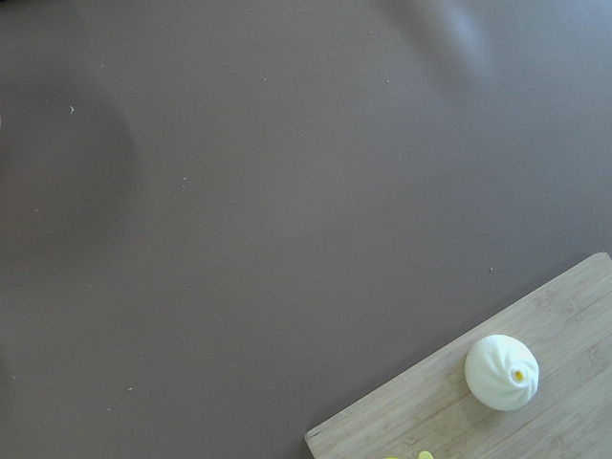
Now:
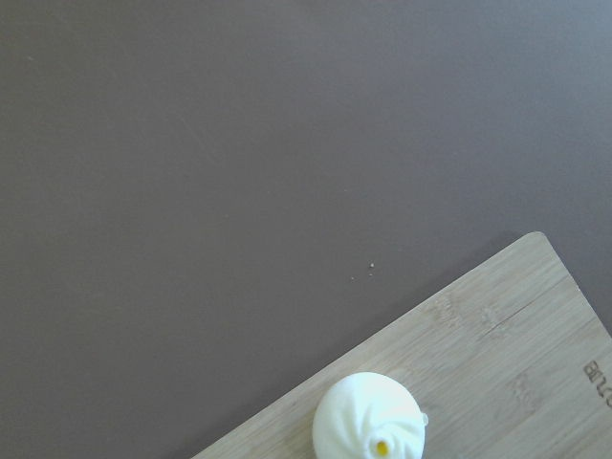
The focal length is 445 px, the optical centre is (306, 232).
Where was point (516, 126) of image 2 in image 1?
[587, 180]
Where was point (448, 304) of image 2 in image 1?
[546, 296]
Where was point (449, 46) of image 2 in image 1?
[541, 124]
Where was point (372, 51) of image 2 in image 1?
[490, 125]
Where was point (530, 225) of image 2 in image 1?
[597, 247]
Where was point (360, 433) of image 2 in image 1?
[504, 366]
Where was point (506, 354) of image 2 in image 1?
[584, 331]
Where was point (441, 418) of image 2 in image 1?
[543, 369]
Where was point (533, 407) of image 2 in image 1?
[602, 367]
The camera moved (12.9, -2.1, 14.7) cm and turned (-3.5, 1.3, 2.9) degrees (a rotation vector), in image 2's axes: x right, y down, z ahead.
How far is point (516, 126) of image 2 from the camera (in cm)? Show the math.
Same point in image 1: (587, 180)
Lens distortion: small
Corrected for the turn = (587, 180) rotated by (3.5, -1.3, -2.9) degrees = (572, 139)
Shift in x = 572 − 516 = 56 px
Pixels from centre = 572 − 306 = 266 px
Depth = (focal length × move right − pixels from centre × move ahead) ÷ shift = (445 × 12.9 − 266 × 14.7) ÷ 56 = (5740.5 − 3910.2) ÷ 56 = 1830.3 ÷ 56 = 32.7 cm
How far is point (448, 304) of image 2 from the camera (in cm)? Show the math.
Same point in image 1: (546, 296)
Lens distortion: small
Corrected for the turn = (546, 296) rotated by (3.5, -1.3, -2.9) degrees = (534, 256)
Shift in x = 534 − 448 = 86 px
Pixels from centre = 534 − 306 = 228 px
Depth = (focal length × move right − pixels from centre × move ahead) ÷ shift = (445 × 12.9 − 228 × 14.7) ÷ 86 = (5740.5 − 3351.6) ÷ 86 = 2388.9 ÷ 86 = 27.8 cm
